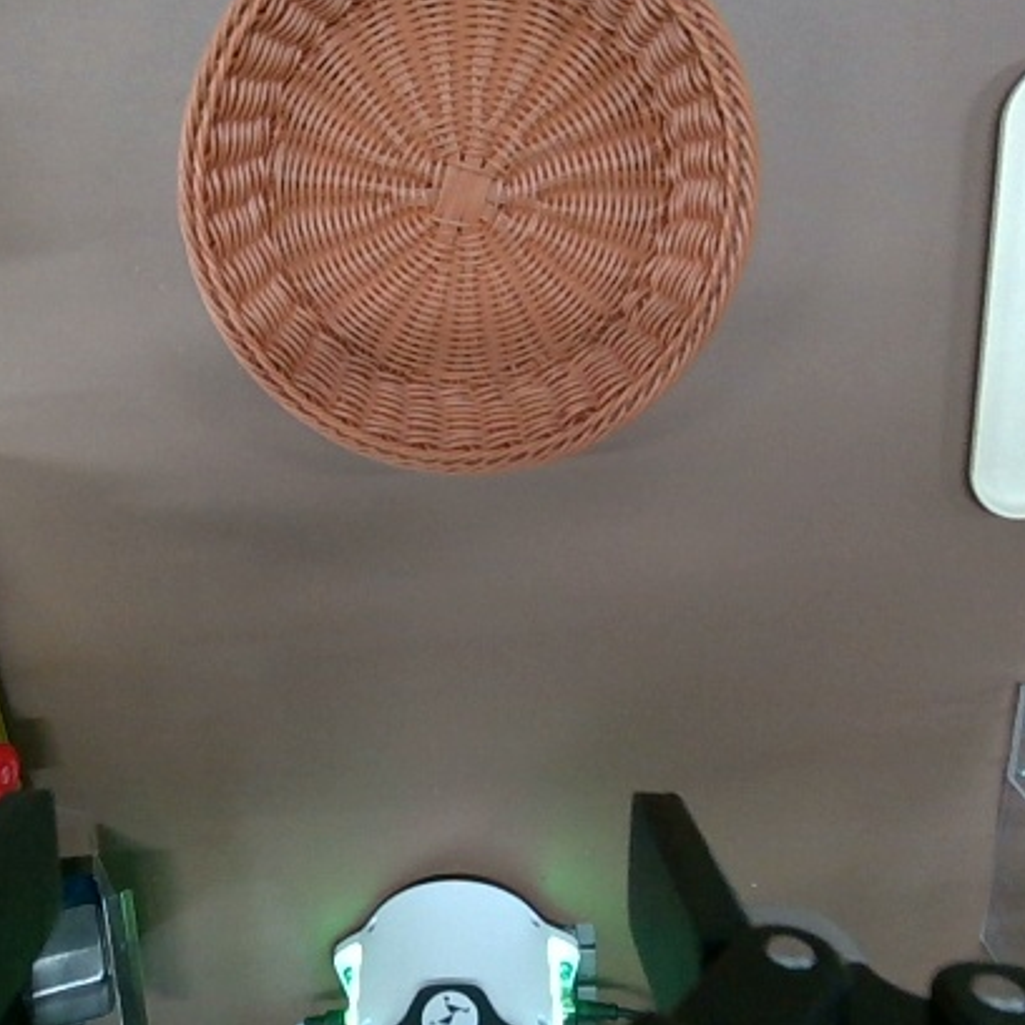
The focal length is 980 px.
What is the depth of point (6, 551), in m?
0.642
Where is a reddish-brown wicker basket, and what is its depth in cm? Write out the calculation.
Position in the image: (471, 154)
Endpoints: (182, 175), (754, 175)
Span in the image = 754 − 182 = 572 px
True span ≈ 28.6 cm
Depth = focal length × true span / span in the image = 980 × 28.6 / 572 = 49.0 cm
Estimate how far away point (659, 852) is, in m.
0.127
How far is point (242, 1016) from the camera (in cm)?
79.5
